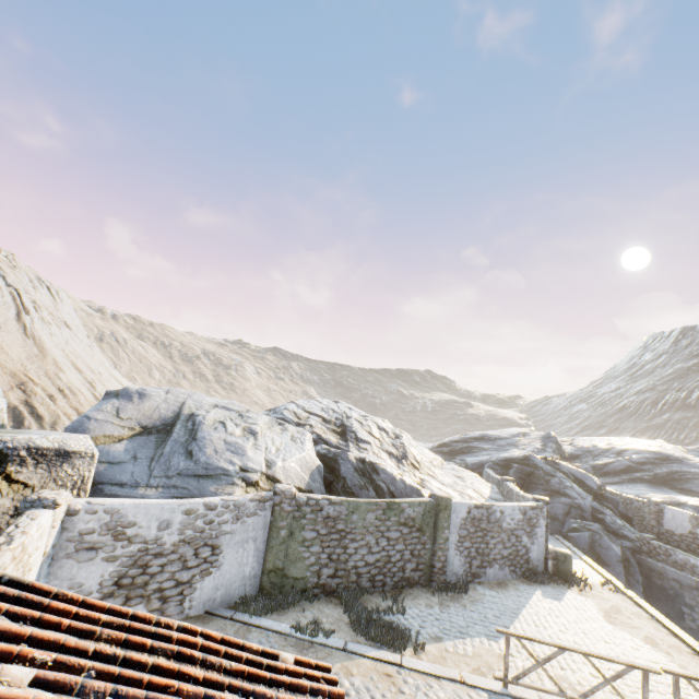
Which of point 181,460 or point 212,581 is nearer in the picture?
point 212,581

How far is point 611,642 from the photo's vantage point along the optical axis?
35.6 feet

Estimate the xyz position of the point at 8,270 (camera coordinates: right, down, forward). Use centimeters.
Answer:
(-3491, -810, 3575)

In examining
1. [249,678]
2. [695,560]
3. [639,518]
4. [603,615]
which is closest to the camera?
[249,678]

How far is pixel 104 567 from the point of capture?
823 cm

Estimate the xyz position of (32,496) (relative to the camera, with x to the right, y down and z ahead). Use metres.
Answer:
(-6.75, 3.12, 7.43)

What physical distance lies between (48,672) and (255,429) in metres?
12.9

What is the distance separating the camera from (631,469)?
29719mm

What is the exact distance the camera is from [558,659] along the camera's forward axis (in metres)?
9.67

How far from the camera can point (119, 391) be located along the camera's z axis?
1476 cm

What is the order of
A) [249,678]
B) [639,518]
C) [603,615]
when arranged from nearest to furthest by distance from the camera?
[249,678]
[603,615]
[639,518]

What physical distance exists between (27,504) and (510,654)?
1248cm

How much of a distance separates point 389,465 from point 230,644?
48.6 feet

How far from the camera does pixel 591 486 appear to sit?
79.1ft

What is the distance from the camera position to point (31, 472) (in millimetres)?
8344

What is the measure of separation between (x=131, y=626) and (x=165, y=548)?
7.29 meters

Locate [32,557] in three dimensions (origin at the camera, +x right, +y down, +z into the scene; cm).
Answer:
(-608, 399, 670)

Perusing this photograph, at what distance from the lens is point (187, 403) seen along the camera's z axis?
16156 mm

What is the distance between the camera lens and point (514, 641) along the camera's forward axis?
10.2m

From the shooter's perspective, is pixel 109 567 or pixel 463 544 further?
pixel 463 544

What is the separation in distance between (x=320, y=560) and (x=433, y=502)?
471 centimetres

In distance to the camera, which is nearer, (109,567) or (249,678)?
(249,678)

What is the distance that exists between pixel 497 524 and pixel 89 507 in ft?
47.0
